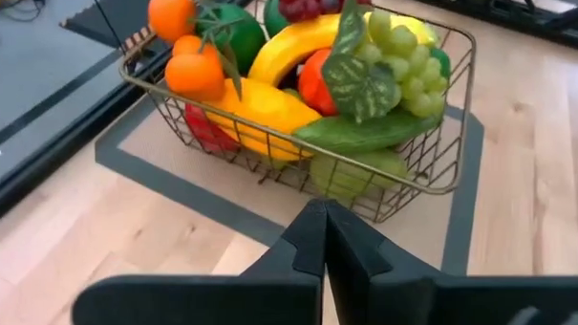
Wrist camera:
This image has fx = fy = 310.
Comparing the spot at column 365, row 227 and the spot at column 351, row 149, the smaller distance from the camera belongs to the spot at column 365, row 227.
The spot at column 108, row 262 is at a depth of 28.1 cm.
The camera is separated from the spot at column 241, row 119 by 23.6 cm.
Between the spot at column 566, row 38 and the spot at column 11, row 281, the object deeper in the scene is the spot at column 566, row 38.
In camera coordinates, the spot at column 311, row 98 has a depth of 28.5 cm.
Taking depth into account, the spot at column 108, row 262 and the spot at column 11, row 281 are 7.6 cm apart.
